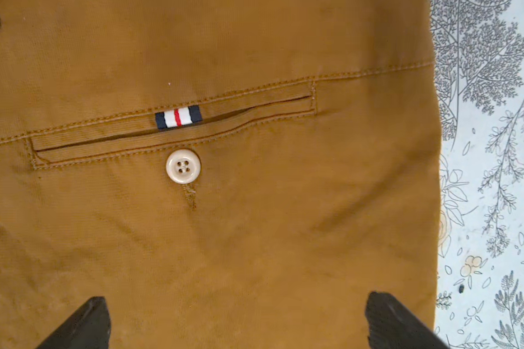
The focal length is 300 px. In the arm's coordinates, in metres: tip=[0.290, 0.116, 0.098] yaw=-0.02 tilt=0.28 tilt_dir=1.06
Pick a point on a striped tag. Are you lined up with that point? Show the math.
Striped tag: pixel (186, 115)
Where the gripper would land: (216, 206)
Offset right in the image: about -0.014 m
Offset up in the image: about 0.045 m
Image right, in the arm's axes = (cos(yaw), sin(yaw)) = (cos(-0.02), sin(-0.02)) = (1.000, -0.020)
Image up, in the arm's axes = (-sin(yaw), cos(yaw)) = (0.020, 1.000)
Move = offset right * image right + offset up * image up = -0.014 * (1.000, -0.020) + 0.045 * (0.020, 1.000) = (-0.013, 0.045) m
Target = tip + move = (0.290, 0.116) + (-0.013, 0.045) = (0.277, 0.161) m
Length of the move = sqrt((-0.013)^2 + 0.045^2) = 0.047 m
Lined up (within 0.02 m)? 0.047 >= 0.02, so no
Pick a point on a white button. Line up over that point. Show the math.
White button: pixel (183, 162)
Where the gripper would land: (216, 206)
Offset right in the image: about -0.016 m
Offset up in the image: about 0.024 m
Image right, in the arm's axes = (cos(yaw), sin(yaw)) = (cos(-0.02), sin(-0.02)) = (1.000, -0.020)
Image up, in the arm's axes = (-sin(yaw), cos(yaw)) = (0.020, 1.000)
Move = offset right * image right + offset up * image up = -0.016 * (1.000, -0.020) + 0.024 * (0.020, 1.000) = (-0.016, 0.024) m
Target = tip + move = (0.290, 0.116) + (-0.016, 0.024) = (0.274, 0.140) m
Length of the move = sqrt((-0.016)^2 + 0.024^2) = 0.029 m
Lined up to begin with (within 0.02 m)? 0.029 >= 0.02, so no
